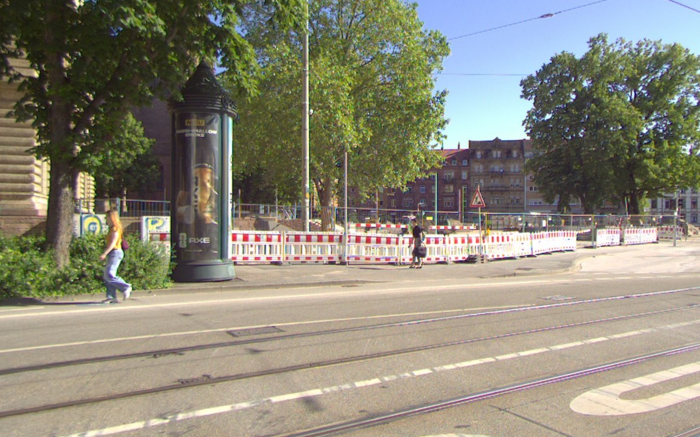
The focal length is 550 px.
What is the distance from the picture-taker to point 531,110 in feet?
208

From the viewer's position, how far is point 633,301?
378 inches

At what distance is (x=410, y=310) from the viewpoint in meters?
8.71

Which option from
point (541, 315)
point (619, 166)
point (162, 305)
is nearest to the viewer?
point (541, 315)

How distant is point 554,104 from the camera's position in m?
58.6

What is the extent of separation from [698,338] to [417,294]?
16.1 ft

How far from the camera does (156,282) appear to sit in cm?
1211

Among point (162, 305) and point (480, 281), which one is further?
point (480, 281)

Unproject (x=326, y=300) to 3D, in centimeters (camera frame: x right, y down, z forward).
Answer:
(-42, 143, 998)

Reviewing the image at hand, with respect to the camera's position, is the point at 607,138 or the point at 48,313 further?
the point at 607,138

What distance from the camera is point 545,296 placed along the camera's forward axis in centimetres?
1016

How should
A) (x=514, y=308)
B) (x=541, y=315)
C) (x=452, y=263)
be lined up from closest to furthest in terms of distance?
(x=541, y=315)
(x=514, y=308)
(x=452, y=263)

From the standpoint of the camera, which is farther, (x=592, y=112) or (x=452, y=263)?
(x=592, y=112)

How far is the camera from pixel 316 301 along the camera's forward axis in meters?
9.87

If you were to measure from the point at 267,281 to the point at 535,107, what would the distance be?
5705 centimetres

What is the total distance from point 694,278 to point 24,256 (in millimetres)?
15039

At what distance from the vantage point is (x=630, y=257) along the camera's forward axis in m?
21.4

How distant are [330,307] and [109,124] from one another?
21.8ft

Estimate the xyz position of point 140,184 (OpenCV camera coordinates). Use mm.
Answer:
(-28280, -4418, 74794)

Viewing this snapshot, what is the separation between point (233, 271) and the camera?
14966 mm

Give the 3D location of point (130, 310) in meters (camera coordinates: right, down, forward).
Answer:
(-3.61, 1.44, 9.12)

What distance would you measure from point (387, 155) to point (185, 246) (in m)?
23.7

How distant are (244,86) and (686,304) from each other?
10419mm
